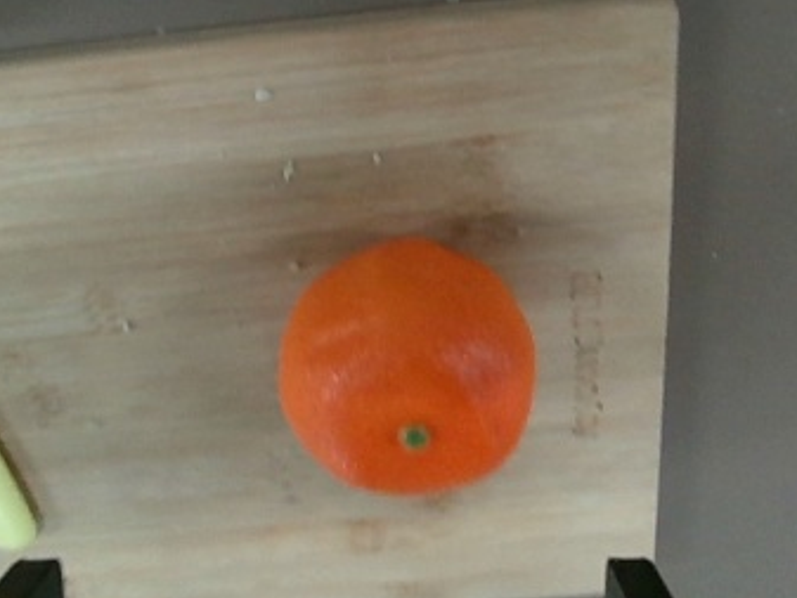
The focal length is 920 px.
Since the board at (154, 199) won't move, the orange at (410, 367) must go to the left in the image to meet it.
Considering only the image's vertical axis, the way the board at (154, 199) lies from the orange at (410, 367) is up.
